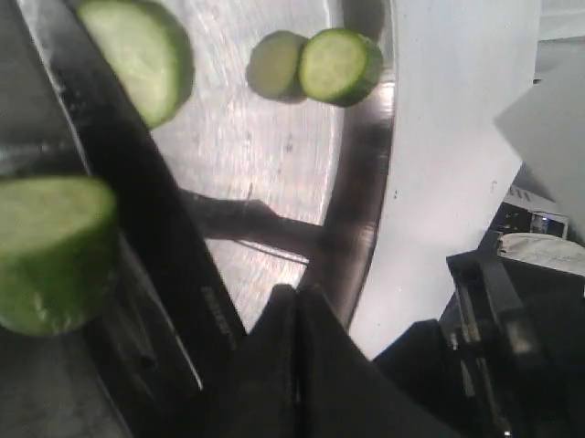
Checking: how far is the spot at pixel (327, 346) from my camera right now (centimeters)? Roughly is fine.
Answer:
Depth: 8 centimeters.
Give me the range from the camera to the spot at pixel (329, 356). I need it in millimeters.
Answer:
81 millimeters, roughly.
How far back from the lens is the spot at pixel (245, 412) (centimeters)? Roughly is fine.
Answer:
The depth is 6 centimeters.
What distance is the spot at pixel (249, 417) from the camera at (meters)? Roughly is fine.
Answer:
About 0.06 meters from the camera.
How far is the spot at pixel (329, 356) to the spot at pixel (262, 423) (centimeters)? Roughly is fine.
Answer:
I'd say 2 centimeters.
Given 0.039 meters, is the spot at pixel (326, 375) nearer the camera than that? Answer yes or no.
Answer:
No
